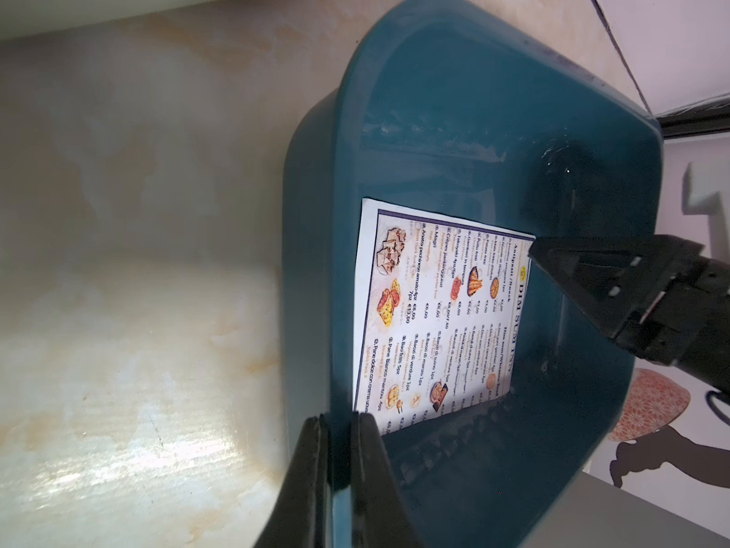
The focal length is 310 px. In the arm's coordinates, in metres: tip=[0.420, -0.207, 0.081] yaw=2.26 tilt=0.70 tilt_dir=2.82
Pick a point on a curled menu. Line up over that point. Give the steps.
Curled menu: at (440, 271)
Where the gripper would land: (257, 361)
Error right in the picture: about 0.124 m
Error up in the picture: about 0.031 m
Picture right, in the arm's axes = (cos(yaw), sin(yaw)) = (cos(2.26), sin(2.26)) = (-0.636, 0.772)
Picture up, in the arm's axes = (-sin(yaw), cos(yaw)) = (-0.772, -0.636)
Move = error right * picture right + error up * picture up = 0.124 * (-0.636, 0.772) + 0.031 * (-0.772, -0.636) = (-0.103, 0.076) m
Goal = tip + move = (0.420, -0.207) + (-0.103, 0.076) = (0.317, -0.131) m
Distance to move = sqrt((-0.103)^2 + 0.076^2) = 0.128 m
Lined up before moving (within 0.02 m)? 0.128 >= 0.02, so no
